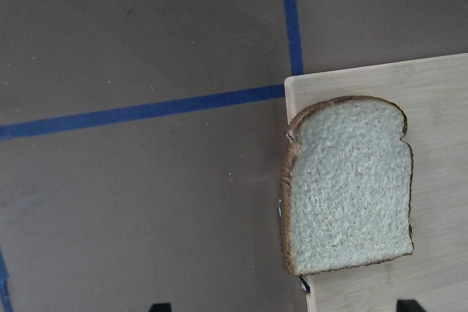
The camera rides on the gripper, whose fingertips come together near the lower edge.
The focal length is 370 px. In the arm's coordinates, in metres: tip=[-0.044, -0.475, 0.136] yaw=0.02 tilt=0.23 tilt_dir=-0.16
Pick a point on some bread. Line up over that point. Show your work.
Bread: at (346, 171)
Going straight down, the gripper lands at: (230, 224)
Error right in the picture ≈ 0.090 m
Error up in the picture ≈ 0.041 m
Picture right, in the arm's axes = (cos(yaw), sin(yaw)) = (cos(0.02), sin(0.02)) = (1.000, 0.020)
Picture up, in the arm's axes = (-sin(yaw), cos(yaw)) = (-0.020, 1.000)
Move = error right * picture right + error up * picture up = 0.090 * (1.000, 0.020) + 0.041 * (-0.020, 1.000) = (0.089, 0.043) m
Goal = tip + move = (-0.044, -0.475) + (0.089, 0.043) = (0.045, -0.432) m
Length of the move = sqrt(0.089^2 + 0.043^2) = 0.099 m
Lined up to begin with (within 0.02 m)? 0.099 >= 0.02, so no
